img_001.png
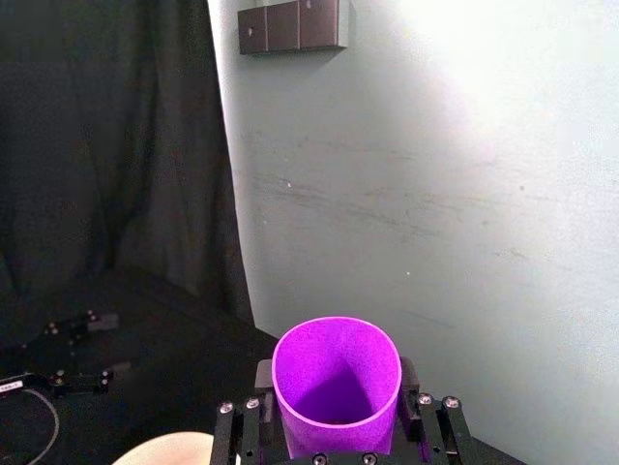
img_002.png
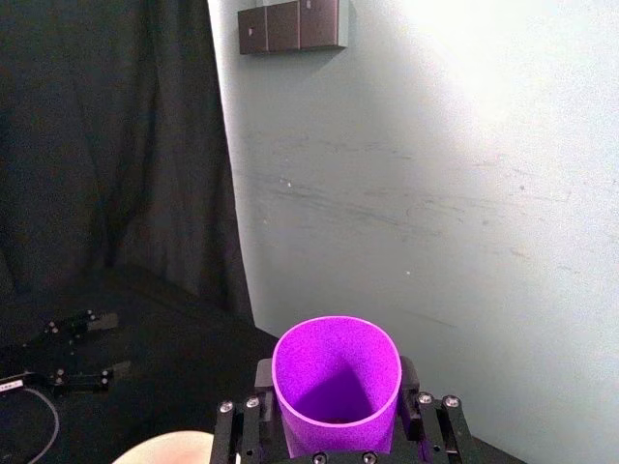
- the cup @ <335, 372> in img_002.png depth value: 0.17m
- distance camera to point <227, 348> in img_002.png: 0.61m
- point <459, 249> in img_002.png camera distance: 0.70m
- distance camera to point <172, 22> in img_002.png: 0.83m
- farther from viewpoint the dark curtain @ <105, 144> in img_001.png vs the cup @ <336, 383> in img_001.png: the dark curtain
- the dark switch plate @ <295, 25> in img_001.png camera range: 0.75m
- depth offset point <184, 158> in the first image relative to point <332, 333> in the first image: 0.76m
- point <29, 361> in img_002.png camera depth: 0.40m
